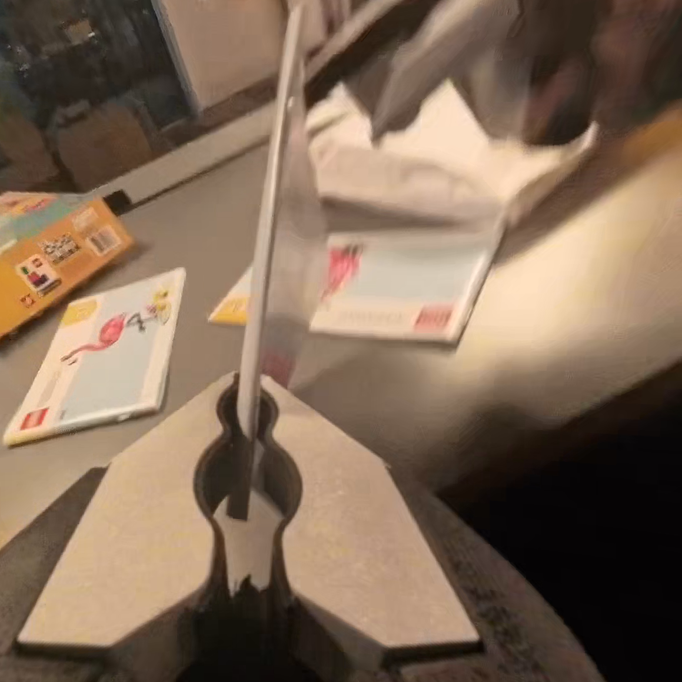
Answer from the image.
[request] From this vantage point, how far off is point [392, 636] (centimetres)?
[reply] 6.1 centimetres
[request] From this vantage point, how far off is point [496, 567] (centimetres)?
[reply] 7.7 centimetres
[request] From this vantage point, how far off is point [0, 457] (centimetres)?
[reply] 30.0 centimetres
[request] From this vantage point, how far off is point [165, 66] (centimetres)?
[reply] 401.1 centimetres
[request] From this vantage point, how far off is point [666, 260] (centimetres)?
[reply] 34.0 centimetres
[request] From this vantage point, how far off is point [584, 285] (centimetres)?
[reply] 33.7 centimetres
